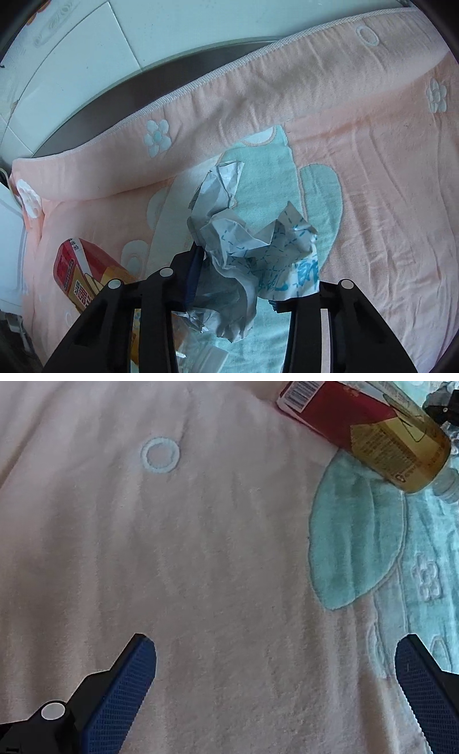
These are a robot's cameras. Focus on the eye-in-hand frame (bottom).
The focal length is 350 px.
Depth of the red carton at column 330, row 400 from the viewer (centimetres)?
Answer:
22.0 centimetres.
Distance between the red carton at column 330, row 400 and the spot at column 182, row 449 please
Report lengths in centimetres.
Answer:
11.0 centimetres.
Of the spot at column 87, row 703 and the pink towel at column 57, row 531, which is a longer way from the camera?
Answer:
The pink towel at column 57, row 531.
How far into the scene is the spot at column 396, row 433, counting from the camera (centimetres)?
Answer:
22.1 centimetres.
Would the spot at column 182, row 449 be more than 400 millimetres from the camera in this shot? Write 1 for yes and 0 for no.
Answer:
0
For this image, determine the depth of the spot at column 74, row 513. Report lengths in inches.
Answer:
6.8 inches.
